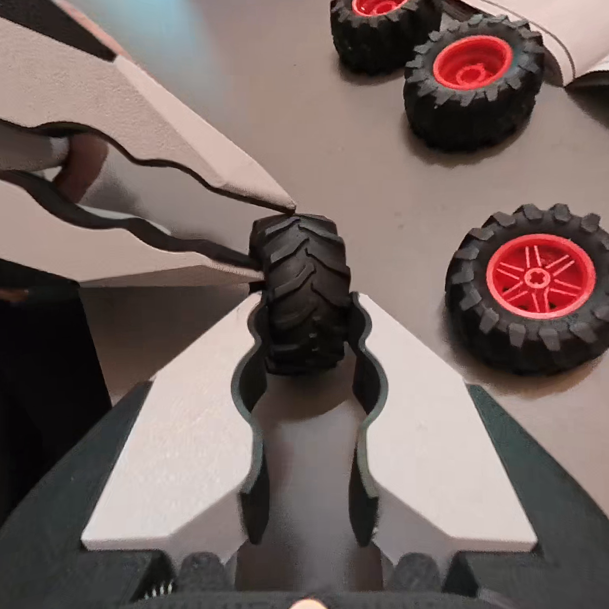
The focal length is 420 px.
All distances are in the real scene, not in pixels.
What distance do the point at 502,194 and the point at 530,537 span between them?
5.88 inches

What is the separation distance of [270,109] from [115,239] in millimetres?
145

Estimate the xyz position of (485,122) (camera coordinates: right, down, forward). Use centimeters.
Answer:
(7.4, -7.3, 17.6)

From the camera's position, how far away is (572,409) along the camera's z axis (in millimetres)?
133

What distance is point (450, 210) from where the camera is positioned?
181mm

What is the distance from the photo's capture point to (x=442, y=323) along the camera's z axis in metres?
0.159

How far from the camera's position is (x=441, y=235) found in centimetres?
17.7

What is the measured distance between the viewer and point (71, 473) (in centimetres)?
7.1

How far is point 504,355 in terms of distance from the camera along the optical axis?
13.1 centimetres

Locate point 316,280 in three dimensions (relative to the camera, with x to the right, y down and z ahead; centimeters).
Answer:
(0.4, -0.7, 13.0)

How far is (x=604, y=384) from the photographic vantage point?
13.4cm

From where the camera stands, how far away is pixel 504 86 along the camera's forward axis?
0.553 feet

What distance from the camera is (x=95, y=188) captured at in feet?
0.858

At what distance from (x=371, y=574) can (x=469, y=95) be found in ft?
0.589

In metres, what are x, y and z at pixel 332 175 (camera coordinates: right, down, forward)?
(0.014, -0.062, 0.209)
